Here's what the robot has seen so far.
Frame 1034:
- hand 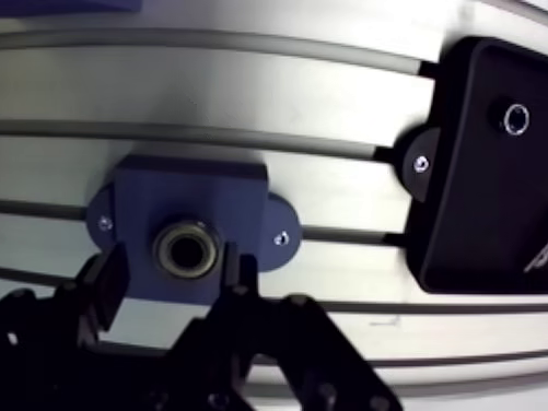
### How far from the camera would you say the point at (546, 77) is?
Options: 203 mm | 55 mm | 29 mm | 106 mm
203 mm

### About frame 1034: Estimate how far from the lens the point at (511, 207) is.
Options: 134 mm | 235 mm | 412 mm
235 mm

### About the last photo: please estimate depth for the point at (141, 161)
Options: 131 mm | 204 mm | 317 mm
204 mm

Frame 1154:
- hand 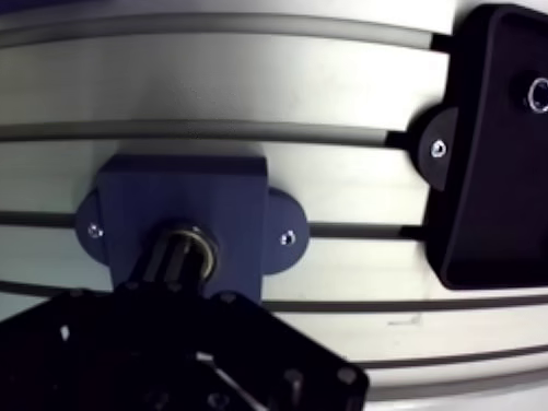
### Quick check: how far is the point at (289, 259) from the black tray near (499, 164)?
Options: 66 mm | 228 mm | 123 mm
123 mm

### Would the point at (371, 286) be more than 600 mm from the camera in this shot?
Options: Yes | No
No

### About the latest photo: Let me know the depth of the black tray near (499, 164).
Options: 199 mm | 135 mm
199 mm

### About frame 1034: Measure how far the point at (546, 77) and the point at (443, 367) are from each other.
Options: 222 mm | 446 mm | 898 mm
222 mm

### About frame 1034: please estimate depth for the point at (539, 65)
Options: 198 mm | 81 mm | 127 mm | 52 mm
198 mm

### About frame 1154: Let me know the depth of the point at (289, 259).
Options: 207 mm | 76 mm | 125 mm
207 mm

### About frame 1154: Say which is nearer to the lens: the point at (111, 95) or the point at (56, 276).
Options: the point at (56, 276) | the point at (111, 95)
the point at (111, 95)

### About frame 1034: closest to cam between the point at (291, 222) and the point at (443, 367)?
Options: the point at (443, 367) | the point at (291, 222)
the point at (291, 222)

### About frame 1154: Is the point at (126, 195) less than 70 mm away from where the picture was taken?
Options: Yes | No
No

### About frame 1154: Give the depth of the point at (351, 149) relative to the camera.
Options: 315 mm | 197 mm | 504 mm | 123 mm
197 mm

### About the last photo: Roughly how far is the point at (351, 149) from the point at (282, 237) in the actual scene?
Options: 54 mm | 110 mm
54 mm

